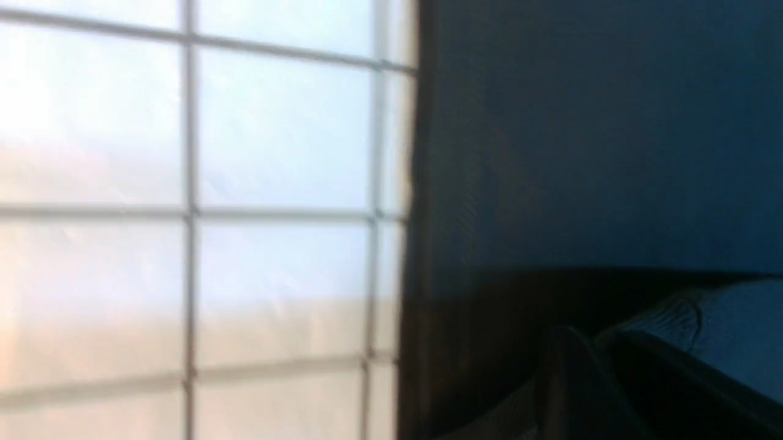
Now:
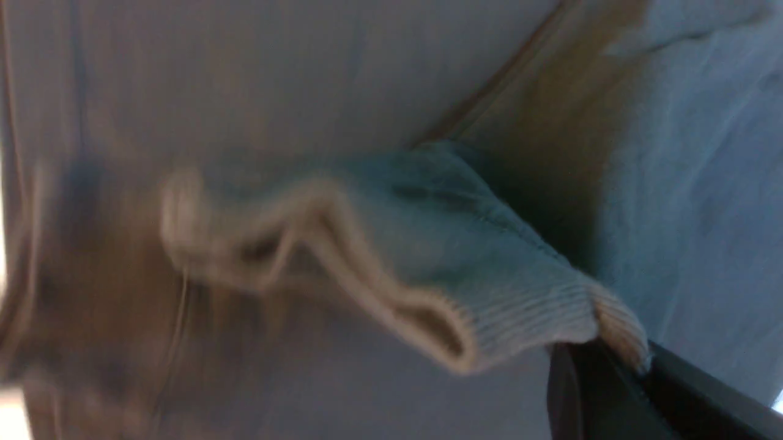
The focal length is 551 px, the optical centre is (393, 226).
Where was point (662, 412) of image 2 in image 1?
on the gripper
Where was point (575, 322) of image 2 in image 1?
moved
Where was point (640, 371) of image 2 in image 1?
on the gripper
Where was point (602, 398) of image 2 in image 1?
on the gripper
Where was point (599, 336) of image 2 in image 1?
on the gripper
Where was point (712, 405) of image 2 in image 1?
on the gripper
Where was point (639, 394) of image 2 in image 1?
on the gripper
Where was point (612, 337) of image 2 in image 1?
on the gripper
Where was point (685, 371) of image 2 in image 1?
on the gripper
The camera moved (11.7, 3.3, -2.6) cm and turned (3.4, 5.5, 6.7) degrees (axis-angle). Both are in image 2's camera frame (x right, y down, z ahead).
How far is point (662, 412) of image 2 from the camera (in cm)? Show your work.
Match in image 1: it moves with the camera, so can't triangulate
Depth by eye ≈ 8.9 cm
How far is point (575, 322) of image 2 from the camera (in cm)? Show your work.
Match in image 1: it moved, so can't triangulate
Depth by eye ≈ 10.8 cm
